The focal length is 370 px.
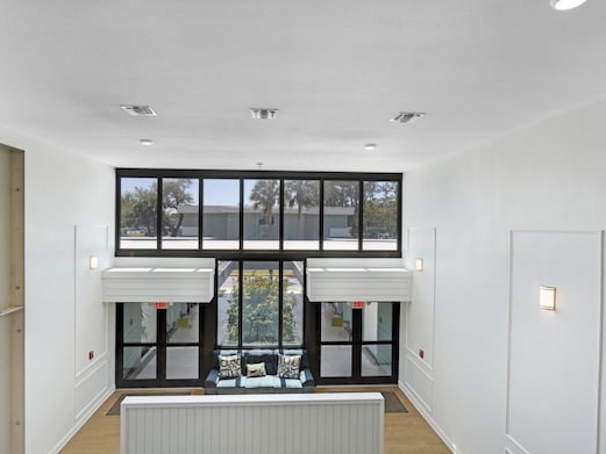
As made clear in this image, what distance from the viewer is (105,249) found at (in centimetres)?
574

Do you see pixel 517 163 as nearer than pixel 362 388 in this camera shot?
Yes

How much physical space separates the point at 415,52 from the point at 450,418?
14.8 feet

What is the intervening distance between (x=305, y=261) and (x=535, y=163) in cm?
393

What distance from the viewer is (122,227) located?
6.21 meters

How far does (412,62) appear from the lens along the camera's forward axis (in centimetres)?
195

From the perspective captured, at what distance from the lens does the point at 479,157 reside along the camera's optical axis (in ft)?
13.5

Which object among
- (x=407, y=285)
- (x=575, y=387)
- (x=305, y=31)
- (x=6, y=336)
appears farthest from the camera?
(x=407, y=285)

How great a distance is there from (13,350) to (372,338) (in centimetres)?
518

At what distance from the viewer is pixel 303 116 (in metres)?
2.97

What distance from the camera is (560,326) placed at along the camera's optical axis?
2946mm

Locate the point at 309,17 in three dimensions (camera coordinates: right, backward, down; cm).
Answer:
(3, -152, -86)

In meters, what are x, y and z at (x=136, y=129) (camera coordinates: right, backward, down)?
(-1.58, -3.42, -0.93)

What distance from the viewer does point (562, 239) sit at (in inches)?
115

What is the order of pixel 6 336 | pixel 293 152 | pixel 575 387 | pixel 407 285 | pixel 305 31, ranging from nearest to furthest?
pixel 305 31 → pixel 575 387 → pixel 6 336 → pixel 293 152 → pixel 407 285

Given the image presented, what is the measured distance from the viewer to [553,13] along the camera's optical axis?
1.51 meters

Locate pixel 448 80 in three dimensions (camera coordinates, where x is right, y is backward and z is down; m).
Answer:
(0.85, -2.20, -0.86)

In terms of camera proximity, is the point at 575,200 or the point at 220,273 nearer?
the point at 575,200

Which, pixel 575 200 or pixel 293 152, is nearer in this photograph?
pixel 575 200

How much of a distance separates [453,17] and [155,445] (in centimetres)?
346

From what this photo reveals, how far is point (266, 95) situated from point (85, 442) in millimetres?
4857

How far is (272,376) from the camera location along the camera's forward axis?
20.0ft

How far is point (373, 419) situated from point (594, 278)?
1.94 m
